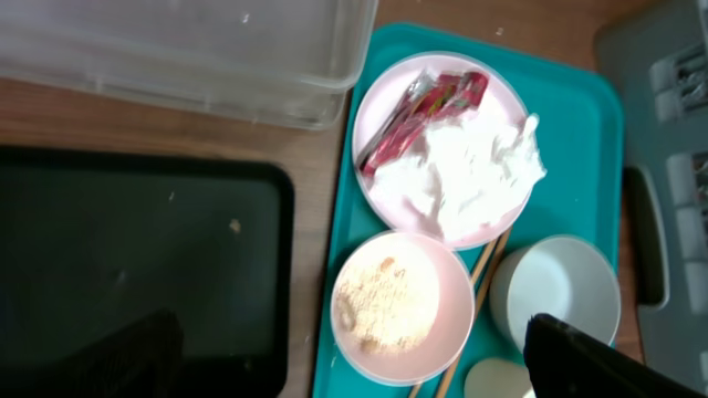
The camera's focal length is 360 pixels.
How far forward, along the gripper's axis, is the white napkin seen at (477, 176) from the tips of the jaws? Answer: 25.1 centimetres
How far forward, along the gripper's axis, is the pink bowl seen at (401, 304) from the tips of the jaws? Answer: 18.0 centimetres
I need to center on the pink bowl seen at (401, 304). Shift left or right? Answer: right
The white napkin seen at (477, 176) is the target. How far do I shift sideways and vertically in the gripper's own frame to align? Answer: right by 11.8 centimetres, then down by 5.9 centimetres
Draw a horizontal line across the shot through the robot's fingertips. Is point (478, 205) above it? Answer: yes
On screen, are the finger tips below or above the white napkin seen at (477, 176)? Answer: below
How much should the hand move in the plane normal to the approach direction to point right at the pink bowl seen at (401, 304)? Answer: right by 4.2 centimetres, then down by 15.6 centimetres
